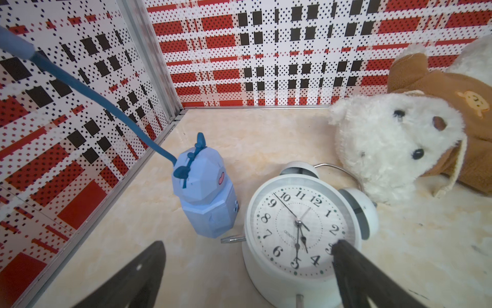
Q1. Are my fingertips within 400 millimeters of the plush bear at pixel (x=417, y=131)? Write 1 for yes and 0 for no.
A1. 1

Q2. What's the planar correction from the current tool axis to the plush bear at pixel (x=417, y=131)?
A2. right 176 millimeters, then up 26 millimeters

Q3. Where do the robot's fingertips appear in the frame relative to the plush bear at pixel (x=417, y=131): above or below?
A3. below

